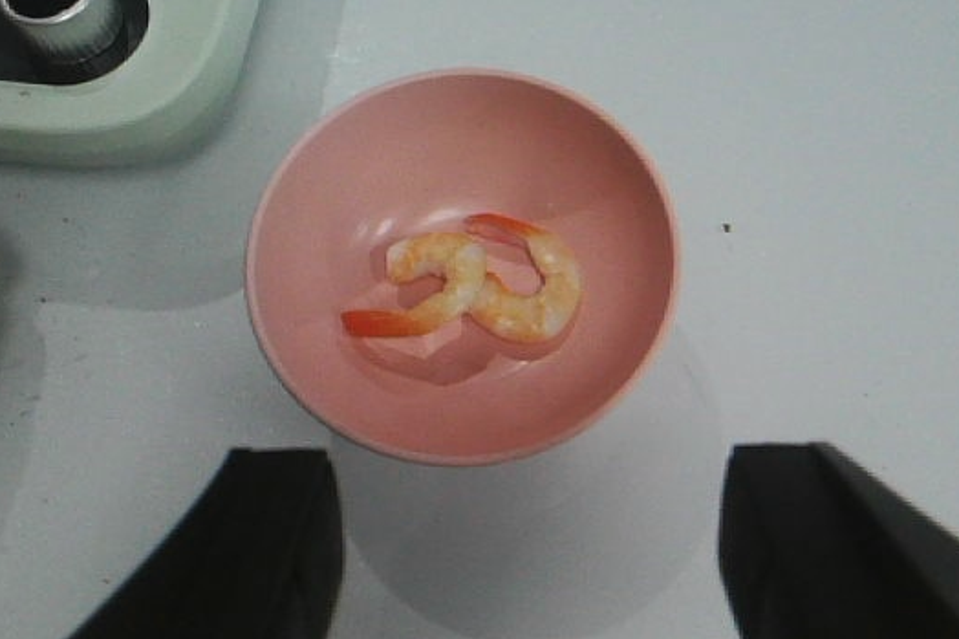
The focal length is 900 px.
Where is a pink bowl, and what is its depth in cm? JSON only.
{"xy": [432, 149], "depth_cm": 32.3}
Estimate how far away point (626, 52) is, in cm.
38.3
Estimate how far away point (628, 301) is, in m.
0.302
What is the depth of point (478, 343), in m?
0.321
